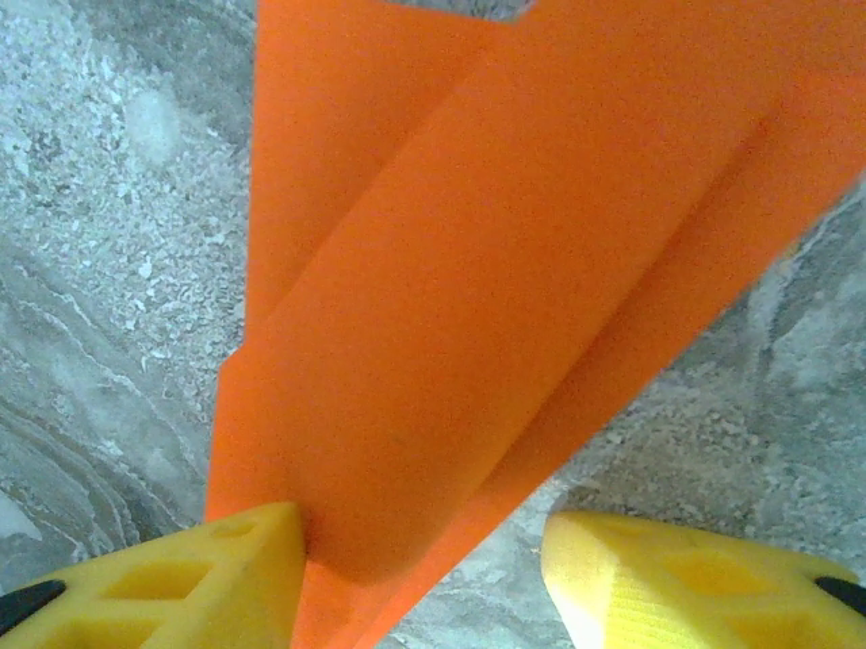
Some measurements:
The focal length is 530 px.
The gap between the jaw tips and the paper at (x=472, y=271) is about 47 mm.
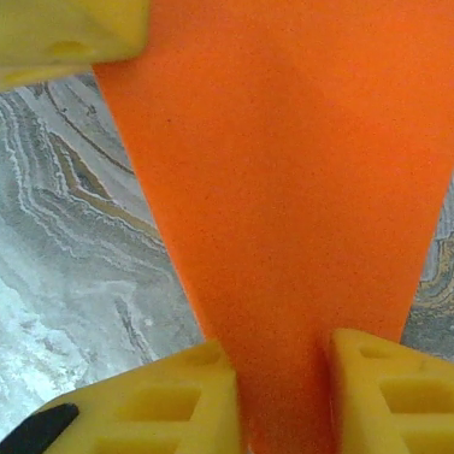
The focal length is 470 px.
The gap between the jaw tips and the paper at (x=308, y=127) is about 46 mm.
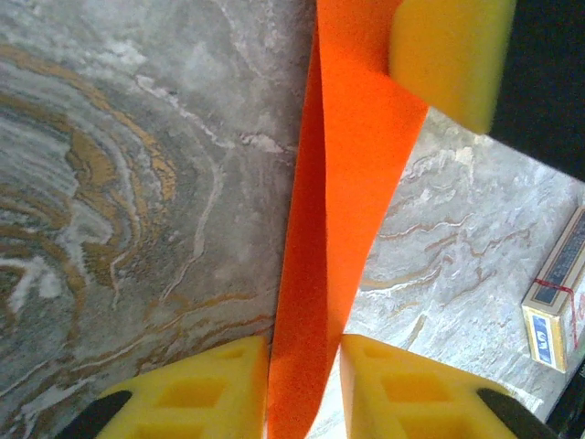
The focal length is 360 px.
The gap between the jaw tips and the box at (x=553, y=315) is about 170 mm.
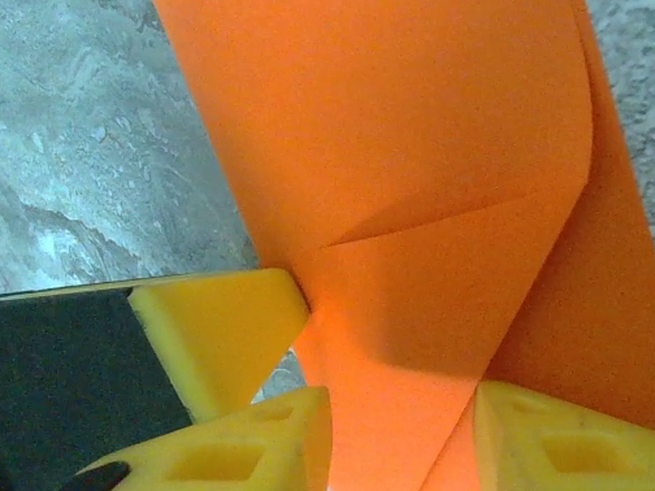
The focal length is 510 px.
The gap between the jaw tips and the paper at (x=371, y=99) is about 57 mm.
